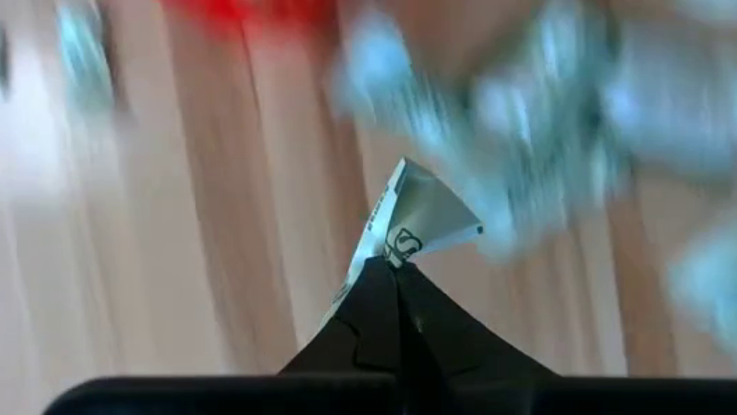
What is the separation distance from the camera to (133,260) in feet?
0.768

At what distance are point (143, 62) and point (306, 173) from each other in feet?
0.347

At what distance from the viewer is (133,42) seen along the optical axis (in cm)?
22.3

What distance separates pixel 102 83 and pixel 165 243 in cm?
9.0

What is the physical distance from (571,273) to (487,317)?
0.036 m

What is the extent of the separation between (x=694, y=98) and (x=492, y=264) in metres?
0.086

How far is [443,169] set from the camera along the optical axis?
0.584 ft

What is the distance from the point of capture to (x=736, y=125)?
5.70 inches

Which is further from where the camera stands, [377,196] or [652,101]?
[377,196]

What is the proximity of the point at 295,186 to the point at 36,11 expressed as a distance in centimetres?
18.5

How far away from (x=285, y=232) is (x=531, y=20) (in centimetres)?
13.1

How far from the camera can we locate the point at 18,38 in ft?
0.812

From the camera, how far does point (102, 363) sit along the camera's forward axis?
24.7cm

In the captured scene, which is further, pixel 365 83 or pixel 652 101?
pixel 365 83

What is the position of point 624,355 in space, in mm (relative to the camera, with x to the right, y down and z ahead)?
(93, 54, 165)

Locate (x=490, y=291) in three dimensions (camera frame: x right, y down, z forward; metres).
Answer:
(0.048, 0.033, 0.178)

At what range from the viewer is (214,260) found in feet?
0.714

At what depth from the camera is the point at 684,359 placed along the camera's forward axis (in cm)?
15.9

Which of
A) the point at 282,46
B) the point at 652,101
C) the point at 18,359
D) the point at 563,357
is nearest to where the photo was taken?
the point at 652,101

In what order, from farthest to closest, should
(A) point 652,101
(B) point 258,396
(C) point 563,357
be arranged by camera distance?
1. (C) point 563,357
2. (A) point 652,101
3. (B) point 258,396

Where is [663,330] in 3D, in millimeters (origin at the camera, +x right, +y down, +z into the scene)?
(104, 43, 160)

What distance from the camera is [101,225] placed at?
0.784 ft
